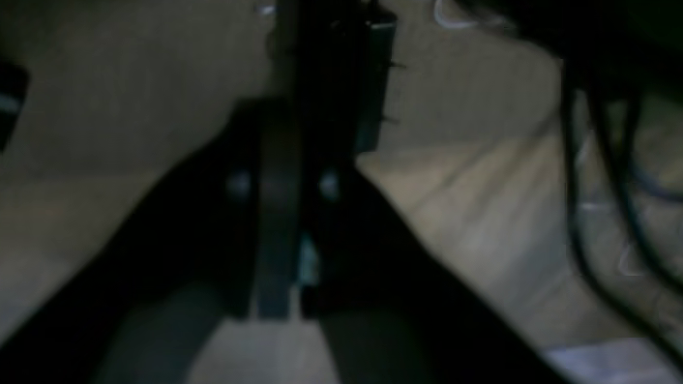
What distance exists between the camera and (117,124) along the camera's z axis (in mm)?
399

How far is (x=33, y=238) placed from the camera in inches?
16.76

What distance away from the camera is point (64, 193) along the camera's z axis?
16.29 inches

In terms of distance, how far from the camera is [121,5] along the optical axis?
0.35m

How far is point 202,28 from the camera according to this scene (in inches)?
15.07

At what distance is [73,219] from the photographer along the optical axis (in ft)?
1.41

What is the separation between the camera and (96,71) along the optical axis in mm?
371

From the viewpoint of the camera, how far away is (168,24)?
1.224 ft

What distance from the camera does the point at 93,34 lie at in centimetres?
35.7
